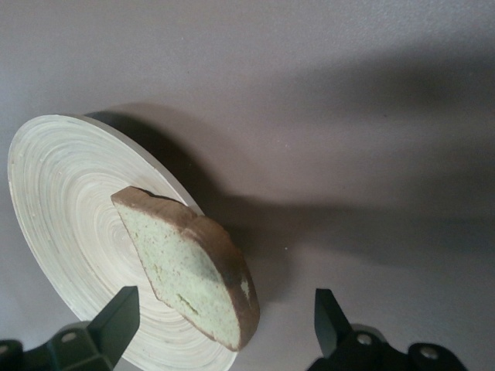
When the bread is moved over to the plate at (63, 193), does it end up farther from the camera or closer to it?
farther

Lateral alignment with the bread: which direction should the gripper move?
left

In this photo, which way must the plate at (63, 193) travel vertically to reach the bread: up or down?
down

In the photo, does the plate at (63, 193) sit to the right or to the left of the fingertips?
left

